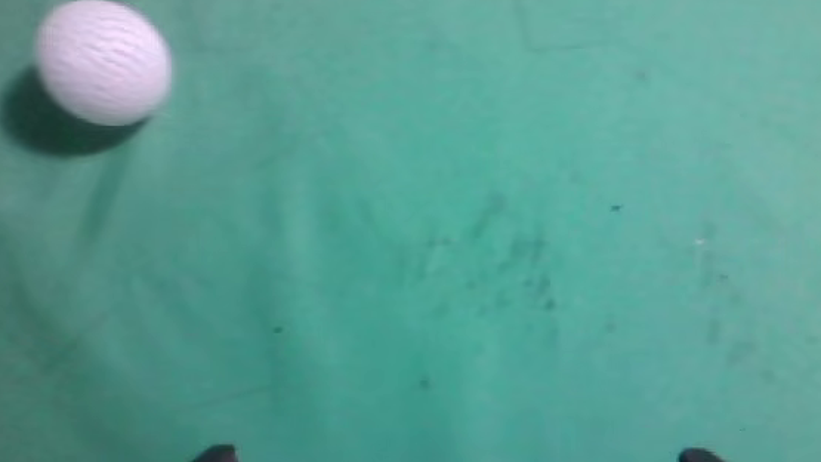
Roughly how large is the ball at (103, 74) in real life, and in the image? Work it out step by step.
True size ≈ 3.9 cm
Opposite edges: (103, 0), (103, 125)
Size in pixels = 125 − 0 = 125 px
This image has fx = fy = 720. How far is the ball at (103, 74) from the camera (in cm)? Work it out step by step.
Depth = focal length × true size / size in pixels = 720 × 3.9 / 125 = 22.5 cm
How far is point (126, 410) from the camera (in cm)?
24.3
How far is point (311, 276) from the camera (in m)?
0.256
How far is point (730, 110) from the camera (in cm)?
27.6
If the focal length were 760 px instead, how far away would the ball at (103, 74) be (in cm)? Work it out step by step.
Depth = focal length × true size / size in pixels = 760 × 3.9 / 125 = 23.7 cm
